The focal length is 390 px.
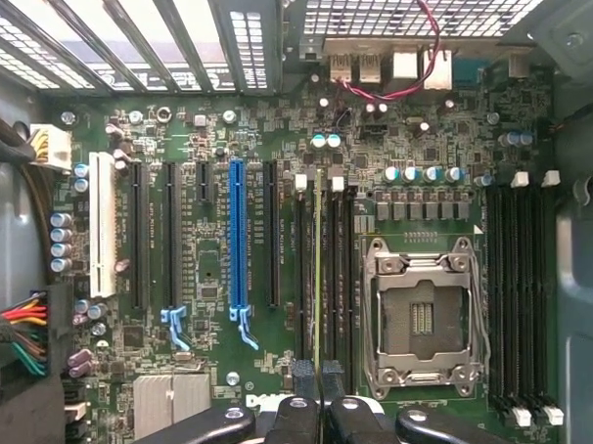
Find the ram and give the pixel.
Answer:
(317, 264)

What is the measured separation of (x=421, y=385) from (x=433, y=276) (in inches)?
2.78

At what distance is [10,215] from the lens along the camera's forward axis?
213 millimetres

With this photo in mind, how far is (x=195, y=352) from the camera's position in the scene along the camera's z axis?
241 millimetres

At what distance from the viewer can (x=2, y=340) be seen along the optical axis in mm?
185

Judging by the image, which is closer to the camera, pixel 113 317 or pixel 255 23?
pixel 255 23

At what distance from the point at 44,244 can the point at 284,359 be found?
16.5 cm

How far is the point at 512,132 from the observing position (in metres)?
0.245

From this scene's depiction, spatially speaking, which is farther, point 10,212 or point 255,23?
point 10,212

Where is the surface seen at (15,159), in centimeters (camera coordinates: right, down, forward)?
(-14.0, -3.1, 19.1)

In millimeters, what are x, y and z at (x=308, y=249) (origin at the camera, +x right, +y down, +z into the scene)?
(8, 18, 243)

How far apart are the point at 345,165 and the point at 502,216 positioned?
4.24 inches

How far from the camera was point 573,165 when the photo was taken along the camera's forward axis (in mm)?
239

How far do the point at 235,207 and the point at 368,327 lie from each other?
0.368 ft

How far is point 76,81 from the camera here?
0.724ft

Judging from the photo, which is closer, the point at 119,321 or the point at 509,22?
the point at 509,22

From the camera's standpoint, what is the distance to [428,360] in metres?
0.242

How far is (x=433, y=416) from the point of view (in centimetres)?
8.9
